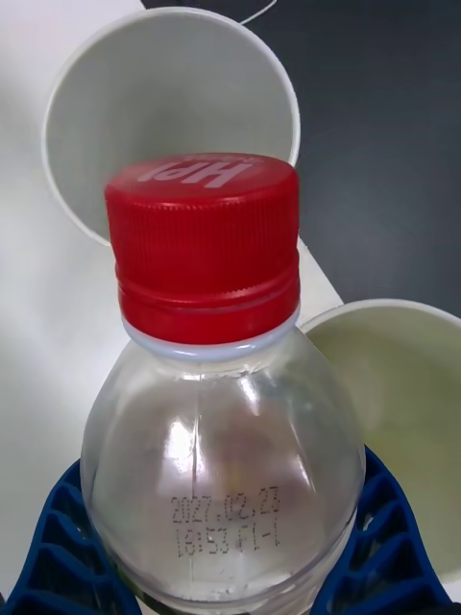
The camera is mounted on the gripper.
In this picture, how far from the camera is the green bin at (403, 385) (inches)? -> Its depth is about 17.1in.
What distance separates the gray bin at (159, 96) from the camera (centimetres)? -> The gray bin at (159, 96) sits about 38.3cm away.
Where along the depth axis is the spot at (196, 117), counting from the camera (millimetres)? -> Maybe 427mm.
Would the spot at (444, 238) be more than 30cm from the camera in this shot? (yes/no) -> Yes
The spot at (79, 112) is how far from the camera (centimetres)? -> Looks like 33.2cm.
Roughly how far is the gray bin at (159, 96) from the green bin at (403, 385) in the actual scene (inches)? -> Best guess: 16.2in.
